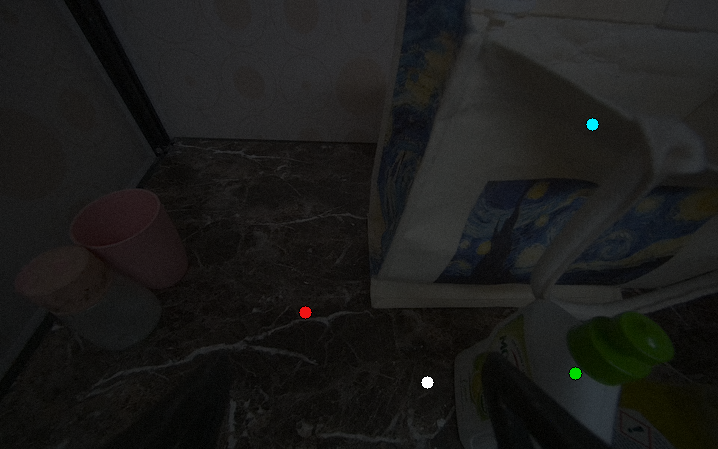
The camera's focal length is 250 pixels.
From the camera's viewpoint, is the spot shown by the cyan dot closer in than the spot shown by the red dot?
Yes.
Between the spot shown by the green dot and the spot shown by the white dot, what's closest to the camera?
The spot shown by the green dot.
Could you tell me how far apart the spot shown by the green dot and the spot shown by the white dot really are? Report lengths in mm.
169 mm.
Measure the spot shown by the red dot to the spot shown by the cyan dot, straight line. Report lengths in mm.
306 mm.
